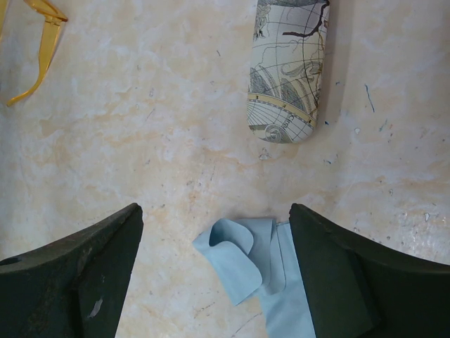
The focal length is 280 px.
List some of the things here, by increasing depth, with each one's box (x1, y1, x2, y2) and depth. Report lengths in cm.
1. map print glasses case: [248, 0, 330, 144], 21.9 cm
2. light blue cloth strip: [193, 219, 316, 338], 25.2 cm
3. yellow glasses: [0, 0, 68, 106], 36.8 cm

